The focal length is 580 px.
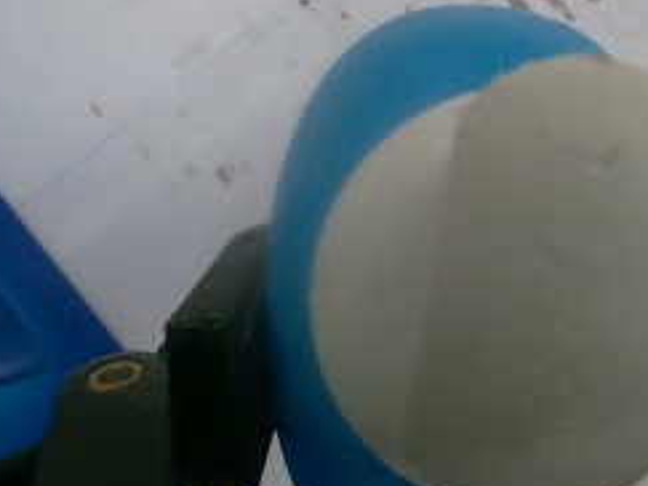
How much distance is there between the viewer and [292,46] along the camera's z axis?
0.763ft

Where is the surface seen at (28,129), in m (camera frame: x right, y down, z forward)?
(-0.118, -0.046, 0.248)

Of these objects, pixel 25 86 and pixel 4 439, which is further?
pixel 25 86

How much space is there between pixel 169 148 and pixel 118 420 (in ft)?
0.618

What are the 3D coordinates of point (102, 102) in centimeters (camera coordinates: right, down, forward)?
(-8.8, -5.7, 24.3)

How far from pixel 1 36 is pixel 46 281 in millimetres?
102

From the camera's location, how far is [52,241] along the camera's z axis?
247mm

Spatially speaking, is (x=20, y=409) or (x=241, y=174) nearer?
(x=20, y=409)

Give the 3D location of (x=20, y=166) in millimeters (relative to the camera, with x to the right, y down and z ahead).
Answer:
(-121, -31, 248)

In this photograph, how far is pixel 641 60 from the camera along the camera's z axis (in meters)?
0.215

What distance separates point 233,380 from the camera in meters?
0.074

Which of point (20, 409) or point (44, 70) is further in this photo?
point (44, 70)

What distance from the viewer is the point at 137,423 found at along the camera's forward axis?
0.211 feet

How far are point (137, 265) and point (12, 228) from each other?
4.8cm

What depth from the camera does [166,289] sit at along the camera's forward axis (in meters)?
0.242

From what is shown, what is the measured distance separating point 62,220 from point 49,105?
4.7cm

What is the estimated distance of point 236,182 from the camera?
237 millimetres

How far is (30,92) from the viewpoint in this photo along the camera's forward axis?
0.810 ft

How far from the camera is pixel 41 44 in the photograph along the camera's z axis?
246mm

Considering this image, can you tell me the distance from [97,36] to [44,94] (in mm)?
32
